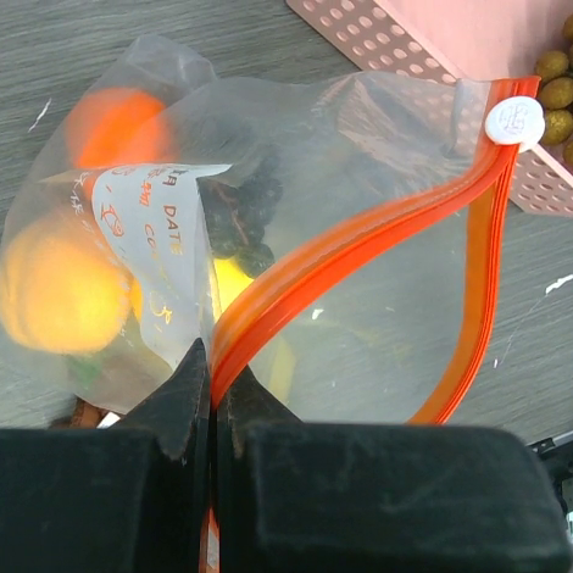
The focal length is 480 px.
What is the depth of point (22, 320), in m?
0.29
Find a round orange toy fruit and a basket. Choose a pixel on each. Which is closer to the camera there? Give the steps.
Round orange toy fruit: pixel (61, 287), depth ≈ 27.9 cm
Basket: pixel (494, 39), depth ≈ 36.3 cm
Depths: 27.9 < 36.3
Answer: round orange toy fruit
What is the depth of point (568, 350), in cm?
44.4
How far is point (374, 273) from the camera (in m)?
0.38
